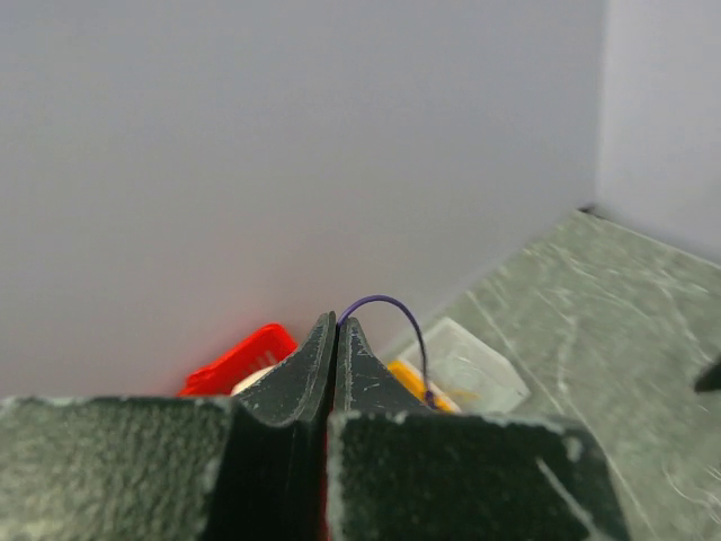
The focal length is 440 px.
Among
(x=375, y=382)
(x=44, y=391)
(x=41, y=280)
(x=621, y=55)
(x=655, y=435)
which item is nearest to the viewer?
(x=375, y=382)

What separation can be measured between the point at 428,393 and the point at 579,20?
2.139 ft

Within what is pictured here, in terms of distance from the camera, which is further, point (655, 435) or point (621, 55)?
point (621, 55)

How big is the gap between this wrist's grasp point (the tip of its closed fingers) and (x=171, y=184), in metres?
0.437

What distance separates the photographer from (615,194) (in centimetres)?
93.3

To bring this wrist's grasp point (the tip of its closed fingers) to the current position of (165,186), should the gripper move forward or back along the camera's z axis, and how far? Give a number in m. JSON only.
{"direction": "forward", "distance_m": 0.359}

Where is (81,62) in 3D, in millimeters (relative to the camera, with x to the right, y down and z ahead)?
(-263, -200, 413)

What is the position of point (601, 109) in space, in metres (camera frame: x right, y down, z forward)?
(0.470, -0.317, 0.848)

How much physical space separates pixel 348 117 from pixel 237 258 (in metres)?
0.243

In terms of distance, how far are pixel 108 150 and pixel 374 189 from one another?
35.6 centimetres

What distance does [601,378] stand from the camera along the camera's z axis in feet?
2.324

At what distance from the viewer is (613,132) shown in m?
0.853

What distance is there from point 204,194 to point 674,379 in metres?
0.734

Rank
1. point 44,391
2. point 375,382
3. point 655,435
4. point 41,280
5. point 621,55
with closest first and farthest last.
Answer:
point 375,382, point 41,280, point 44,391, point 655,435, point 621,55

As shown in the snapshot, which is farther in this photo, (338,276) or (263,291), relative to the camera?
(338,276)

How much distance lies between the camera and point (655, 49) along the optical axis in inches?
27.72

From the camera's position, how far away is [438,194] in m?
0.747

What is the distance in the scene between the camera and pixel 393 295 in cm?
81.5

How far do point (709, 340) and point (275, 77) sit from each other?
758 millimetres

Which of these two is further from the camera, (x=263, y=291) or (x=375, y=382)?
(x=263, y=291)

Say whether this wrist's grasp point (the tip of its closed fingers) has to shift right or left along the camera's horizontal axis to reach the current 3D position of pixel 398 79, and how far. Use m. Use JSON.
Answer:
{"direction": "right", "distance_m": 0.060}

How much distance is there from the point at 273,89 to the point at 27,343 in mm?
413

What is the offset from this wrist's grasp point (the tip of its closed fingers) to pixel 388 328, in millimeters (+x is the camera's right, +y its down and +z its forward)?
(62, 90, 710)

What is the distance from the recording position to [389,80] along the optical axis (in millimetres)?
595

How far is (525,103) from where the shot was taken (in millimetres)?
744

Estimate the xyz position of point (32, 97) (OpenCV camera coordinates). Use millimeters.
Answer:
(-304, -164, 406)

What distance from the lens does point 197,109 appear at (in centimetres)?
48.7
